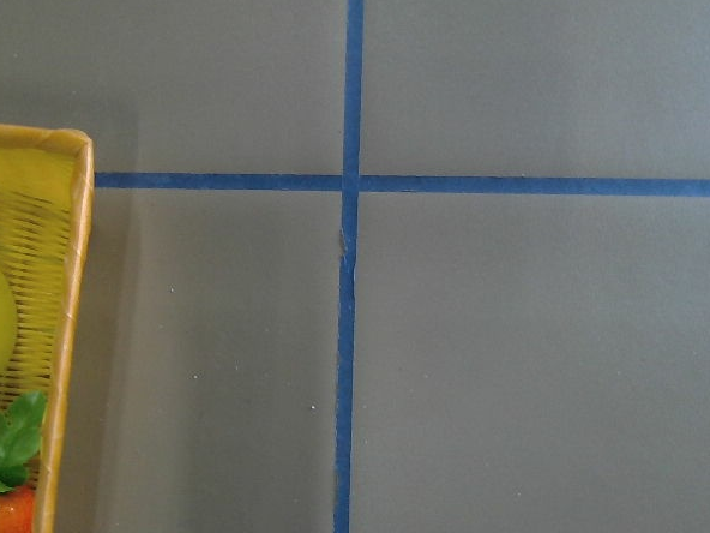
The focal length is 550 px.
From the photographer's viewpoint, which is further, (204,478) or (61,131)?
(204,478)

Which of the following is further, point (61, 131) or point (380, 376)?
point (380, 376)

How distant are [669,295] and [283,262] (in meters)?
0.24

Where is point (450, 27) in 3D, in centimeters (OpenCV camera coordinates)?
(5.9, -14.7, 34.3)

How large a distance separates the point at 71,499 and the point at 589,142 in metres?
0.40

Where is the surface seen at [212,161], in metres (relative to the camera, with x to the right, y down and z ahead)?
(-0.091, -0.067, 0.354)

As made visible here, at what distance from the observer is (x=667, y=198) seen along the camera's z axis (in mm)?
336

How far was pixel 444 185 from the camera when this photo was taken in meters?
0.35

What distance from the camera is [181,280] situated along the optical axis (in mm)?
355

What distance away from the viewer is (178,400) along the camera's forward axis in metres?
0.35

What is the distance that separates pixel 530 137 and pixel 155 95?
238 millimetres

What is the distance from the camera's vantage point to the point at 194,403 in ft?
1.16

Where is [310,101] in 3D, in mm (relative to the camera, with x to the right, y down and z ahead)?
(-28, -104, 350)

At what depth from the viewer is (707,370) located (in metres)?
0.33

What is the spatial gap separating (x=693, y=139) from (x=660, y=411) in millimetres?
165

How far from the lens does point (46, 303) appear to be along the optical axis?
35.5 cm

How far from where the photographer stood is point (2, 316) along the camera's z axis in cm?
34.5

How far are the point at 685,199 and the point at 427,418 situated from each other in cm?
20.5

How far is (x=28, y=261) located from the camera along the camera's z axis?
1.166 ft

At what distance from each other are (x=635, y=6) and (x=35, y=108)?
38.2 cm
